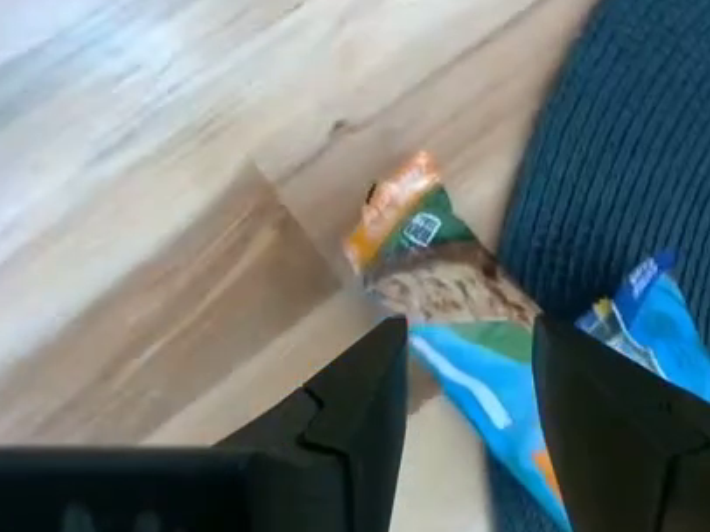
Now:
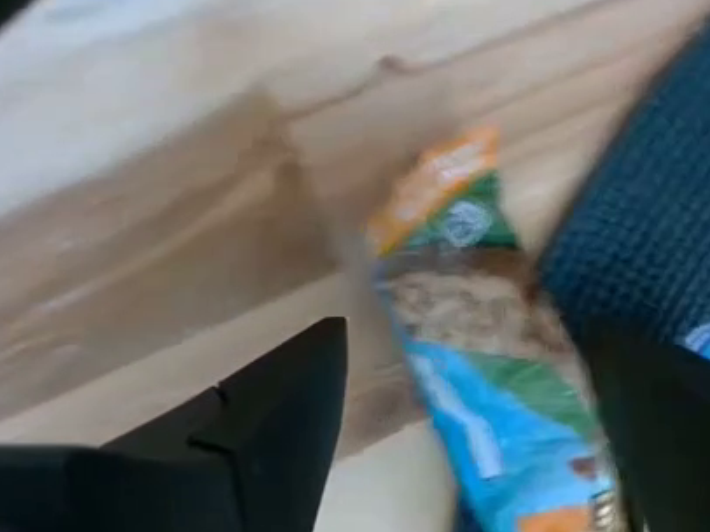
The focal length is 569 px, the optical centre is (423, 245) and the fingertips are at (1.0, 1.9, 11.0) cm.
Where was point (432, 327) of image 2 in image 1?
[416, 312]
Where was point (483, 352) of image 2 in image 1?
[460, 321]
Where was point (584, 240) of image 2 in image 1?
[528, 221]
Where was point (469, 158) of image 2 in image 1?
[416, 180]
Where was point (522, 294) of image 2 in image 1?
[480, 273]
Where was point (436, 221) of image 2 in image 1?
[401, 232]
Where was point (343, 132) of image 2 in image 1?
[318, 184]
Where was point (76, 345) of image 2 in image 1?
[157, 391]
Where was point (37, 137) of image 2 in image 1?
[99, 245]
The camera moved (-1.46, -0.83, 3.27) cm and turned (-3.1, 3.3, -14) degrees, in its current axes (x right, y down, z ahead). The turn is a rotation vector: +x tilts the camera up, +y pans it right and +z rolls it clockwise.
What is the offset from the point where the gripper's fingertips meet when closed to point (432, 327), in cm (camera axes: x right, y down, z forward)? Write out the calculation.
Same point in image 1: (416, 312)
Lens distortion: small
Corrected for the turn = (416, 312) rotated by (3.1, -3.3, 14) degrees = (371, 274)
Parallax in x = 371 − 432 = -61 px
Pixels from centre = 371 − 423 = -52 px
Depth = (focal length × move right − pixels from centre × move ahead) / parallax = (569 × (-1.46) − (-52) × 3.27) / (-61) = (-830.74 − (-170.04)) / (-61) = -660.7 / (-61) = 10.8 cm
Right of the camera = (x − centre x) × depth / focal length = (432 − 423) × 10.8 / 569 = 0.2 cm
Down from the camera = (y − centre y) × depth / focal length = (327 − 245) × 10.8 / 569 = 1.6 cm
Offset = (right, down, depth) − fingertips = (0.2, 1.6, 10.8) − (1.0, 1.9, 11.0) = (-0.8, -0.3, -0.2) cm
Between the fingers? yes
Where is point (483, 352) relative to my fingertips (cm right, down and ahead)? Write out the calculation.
Same point in image 1: (460, 321)
Lens distortion: small
Corrected for the turn = (460, 321) rotated by (3.1, -3.3, 14) degrees = (412, 293)
Parallax in x = 412 − 483 = -71 px
Pixels from centre = 412 − 423 = -11 px
Depth = (focal length × move right − pixels from centre × move ahead) / parallax = (569 × (-1.46) − (-11) × 3.27) / (-71) = (-830.74 − (-35.97)) / (-71) = -794.77 / (-71) = 11.2 cm
Right of the camera = (x − centre x) × depth / focal length = (483 − 423) × 11.2 / 569 = 1.2 cm
Down from the camera = (y − centre y) × depth / focal length = (352 − 245) × 11.2 / 569 = 2.1 cm
Offset = (right, down, depth) − fingertips = (1.2, 2.1, 11.2) − (1.0, 1.9, 11.0) = (0.2, 0.2, 0.2) cm
Between the fingers? yes
